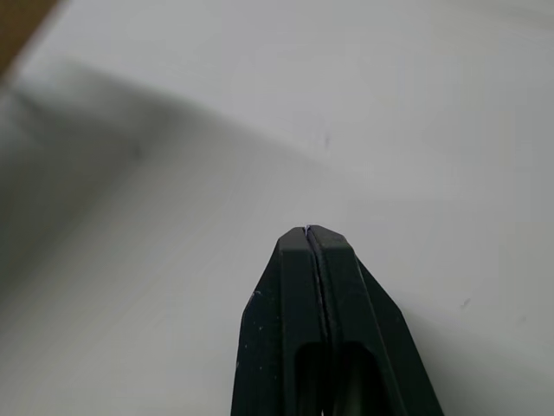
- Compared with pixel (x=301, y=230), is pixel (x=330, y=308) closer to the camera?
- yes
- Give me the range from the camera to pixel (x=249, y=333).
- around 0.062 m
- pixel (x=280, y=302) further than 0.03 m from cam
- yes
- Pixel (x=374, y=296) from pixel (x=321, y=269), distance?
- around 0.012 m
- What's the depth of pixel (x=374, y=296) in this frame?
- around 0.068 m
